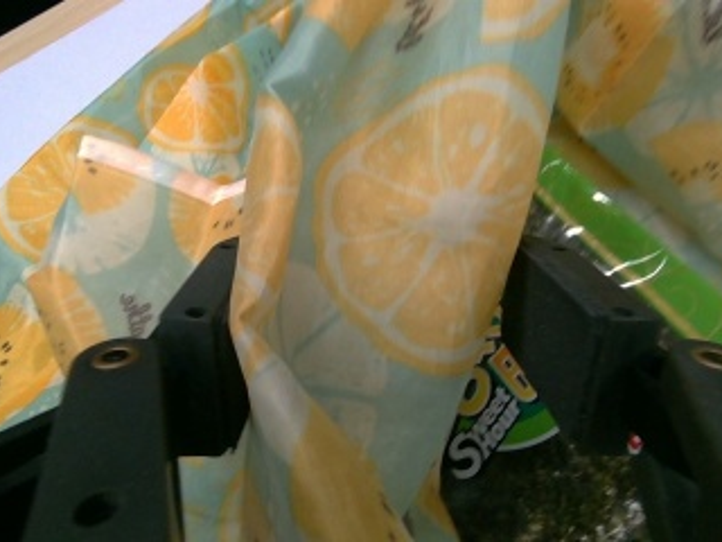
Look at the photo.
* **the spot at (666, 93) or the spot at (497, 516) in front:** spot at (497, 516)
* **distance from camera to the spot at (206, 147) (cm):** 16.0
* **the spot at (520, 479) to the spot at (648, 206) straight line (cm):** 8.4
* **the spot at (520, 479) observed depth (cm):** 11.3
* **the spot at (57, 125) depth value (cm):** 25.0
